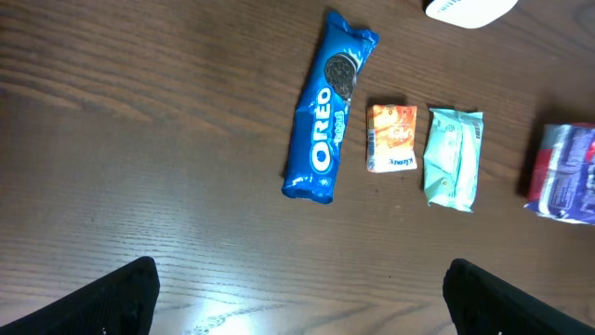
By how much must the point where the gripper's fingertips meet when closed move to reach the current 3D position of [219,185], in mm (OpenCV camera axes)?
(-82, -16, 219)

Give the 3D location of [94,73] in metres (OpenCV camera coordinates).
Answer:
(-0.188, -0.086, 0.273)

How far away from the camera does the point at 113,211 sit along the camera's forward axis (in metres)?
0.29

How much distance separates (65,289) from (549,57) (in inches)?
25.78

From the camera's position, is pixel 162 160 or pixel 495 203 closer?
pixel 162 160

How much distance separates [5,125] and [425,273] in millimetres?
477

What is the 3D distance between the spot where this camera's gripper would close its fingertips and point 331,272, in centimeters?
28.1

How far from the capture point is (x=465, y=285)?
8.4 centimetres

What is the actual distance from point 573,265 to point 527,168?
194 millimetres

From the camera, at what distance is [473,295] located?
0.263ft

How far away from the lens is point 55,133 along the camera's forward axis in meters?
0.27

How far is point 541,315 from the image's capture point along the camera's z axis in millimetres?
60

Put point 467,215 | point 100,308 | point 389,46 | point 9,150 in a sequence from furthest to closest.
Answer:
point 467,215
point 389,46
point 9,150
point 100,308

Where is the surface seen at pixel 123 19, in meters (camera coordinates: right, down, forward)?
(-0.163, -0.138, 0.276)

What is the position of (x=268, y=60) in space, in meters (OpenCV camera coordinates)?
(-0.034, -0.113, 0.316)

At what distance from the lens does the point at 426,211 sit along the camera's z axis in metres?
0.39

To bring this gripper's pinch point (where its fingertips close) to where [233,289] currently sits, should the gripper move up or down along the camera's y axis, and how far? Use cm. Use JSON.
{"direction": "down", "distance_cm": 9.9}

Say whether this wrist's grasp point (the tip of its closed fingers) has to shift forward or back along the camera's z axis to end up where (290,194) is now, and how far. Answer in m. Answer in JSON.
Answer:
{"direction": "forward", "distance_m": 0.221}

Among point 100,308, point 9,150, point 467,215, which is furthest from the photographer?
point 467,215

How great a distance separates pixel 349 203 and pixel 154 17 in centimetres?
27.8

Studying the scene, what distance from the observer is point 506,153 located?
1.372 feet

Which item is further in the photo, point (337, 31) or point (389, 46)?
point (389, 46)

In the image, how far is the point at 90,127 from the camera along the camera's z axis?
276mm

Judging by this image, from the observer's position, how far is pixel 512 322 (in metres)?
0.07

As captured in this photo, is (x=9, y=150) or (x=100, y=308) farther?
(x=9, y=150)

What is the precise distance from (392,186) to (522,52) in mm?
267

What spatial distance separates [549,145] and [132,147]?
48.9 centimetres
